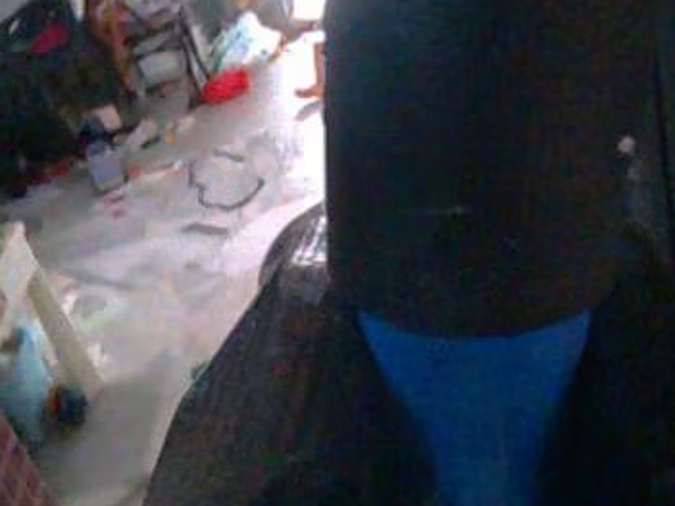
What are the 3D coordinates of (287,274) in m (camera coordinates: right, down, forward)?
(-0.004, 0.002, 0.075)

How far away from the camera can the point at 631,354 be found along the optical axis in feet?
0.205

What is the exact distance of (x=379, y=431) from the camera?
67 mm

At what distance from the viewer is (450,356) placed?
2.57 inches

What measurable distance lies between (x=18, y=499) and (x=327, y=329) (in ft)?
4.019

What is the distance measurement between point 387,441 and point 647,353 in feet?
0.075

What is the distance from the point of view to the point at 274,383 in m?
0.063

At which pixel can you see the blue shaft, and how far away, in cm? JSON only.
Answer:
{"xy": [477, 418], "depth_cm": 6.8}

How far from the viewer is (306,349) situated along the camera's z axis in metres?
0.065

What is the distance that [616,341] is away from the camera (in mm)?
64

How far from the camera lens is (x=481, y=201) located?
0.192 ft

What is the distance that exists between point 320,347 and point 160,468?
0.015m

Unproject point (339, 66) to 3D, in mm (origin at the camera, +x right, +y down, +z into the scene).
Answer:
(0, -15, 60)

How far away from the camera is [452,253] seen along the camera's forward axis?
0.061m

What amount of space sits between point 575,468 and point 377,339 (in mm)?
21
